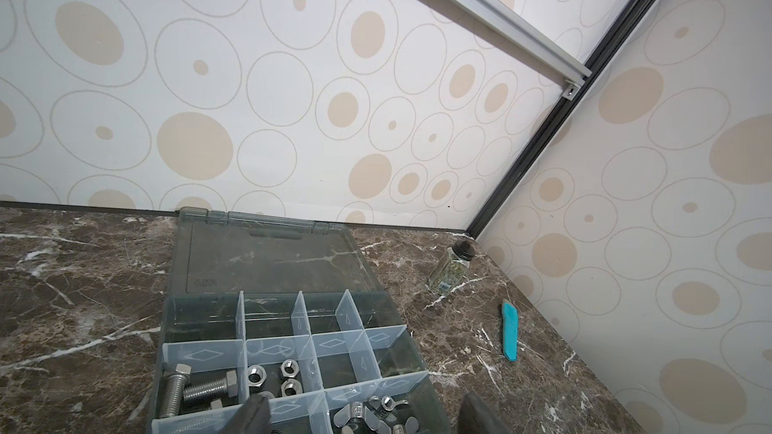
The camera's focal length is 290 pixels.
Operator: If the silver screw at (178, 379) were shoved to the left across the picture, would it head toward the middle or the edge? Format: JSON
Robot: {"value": "the edge"}
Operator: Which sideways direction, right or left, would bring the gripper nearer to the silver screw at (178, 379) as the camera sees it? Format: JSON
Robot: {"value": "left"}
